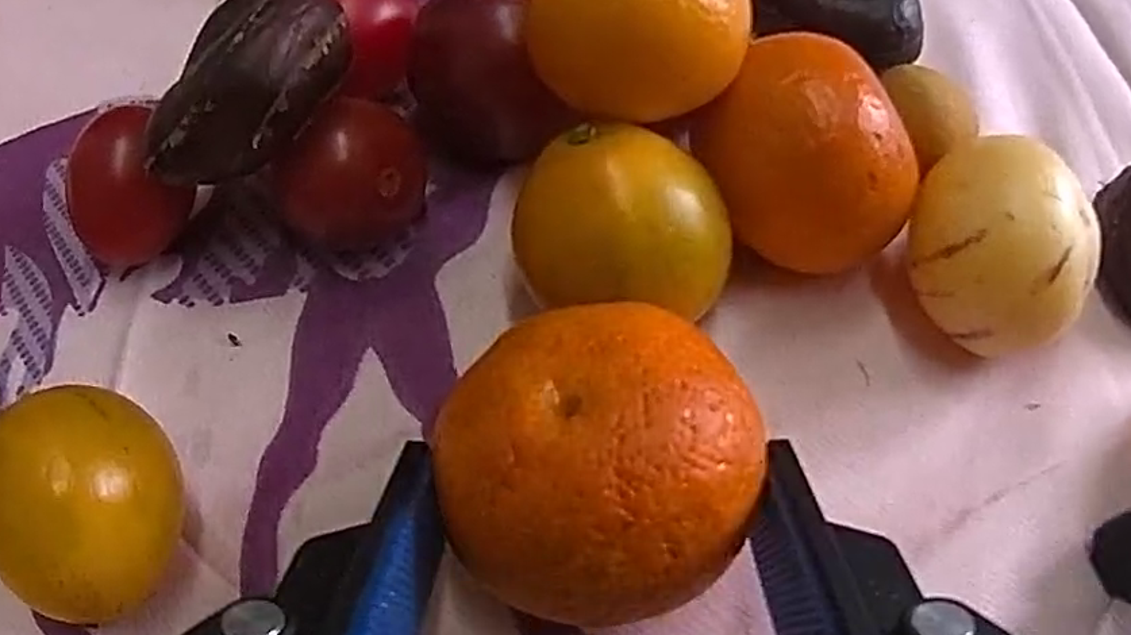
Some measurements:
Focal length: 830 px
Please tell me the depth of the small orange at (603, 441) as seen from the camera. Report lengths in inches. A rough figure will do. Answer: Roughly 4 in
width check, the small orange at (603, 441) vs 0.9 in: is it wider Answer: Yes
